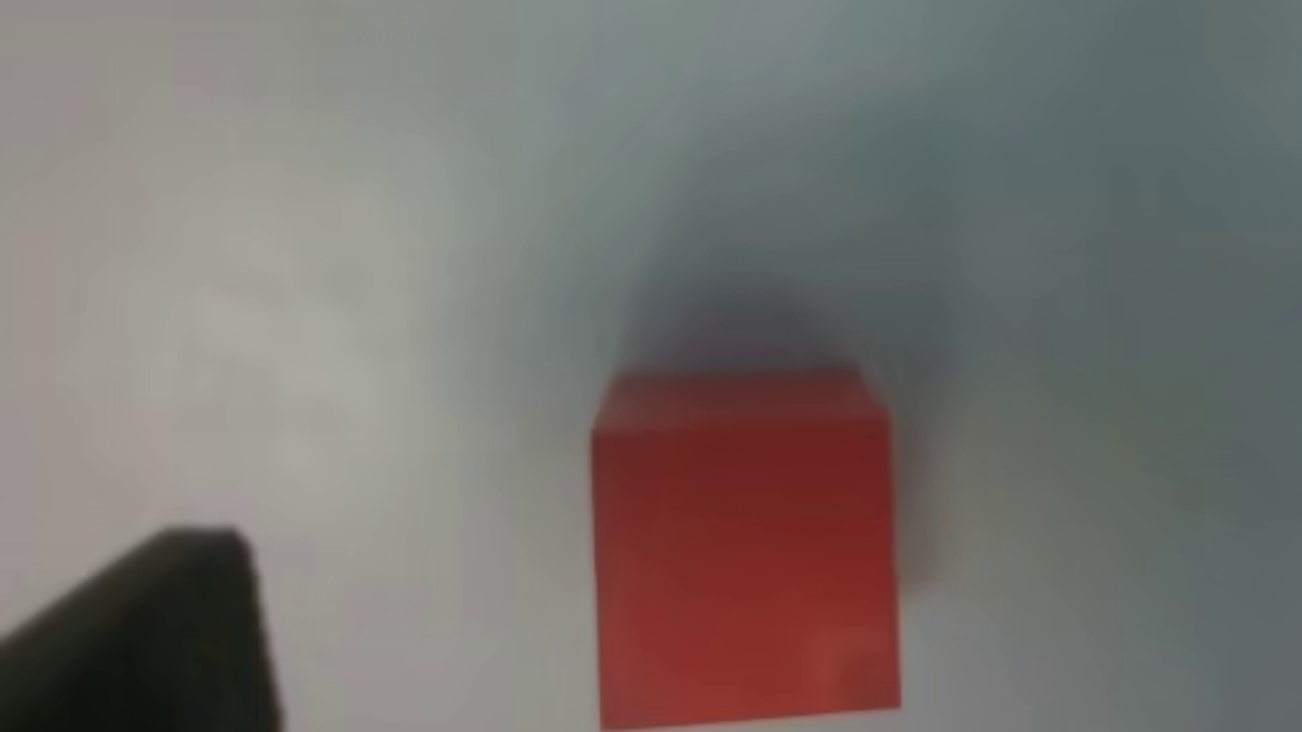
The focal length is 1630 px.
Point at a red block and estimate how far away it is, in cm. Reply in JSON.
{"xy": [743, 553], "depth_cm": 21.3}
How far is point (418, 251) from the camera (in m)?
0.248
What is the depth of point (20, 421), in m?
0.242
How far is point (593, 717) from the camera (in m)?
0.252
